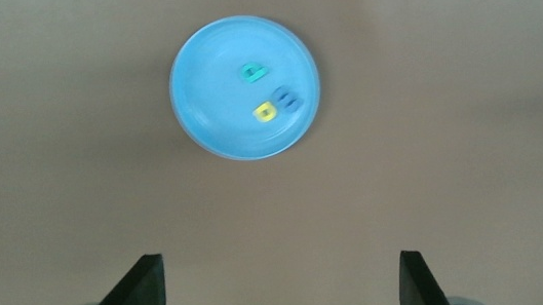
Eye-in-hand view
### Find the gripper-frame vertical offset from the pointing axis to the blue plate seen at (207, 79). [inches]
up: 2.7 inches

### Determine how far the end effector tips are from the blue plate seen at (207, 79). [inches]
16.7 inches

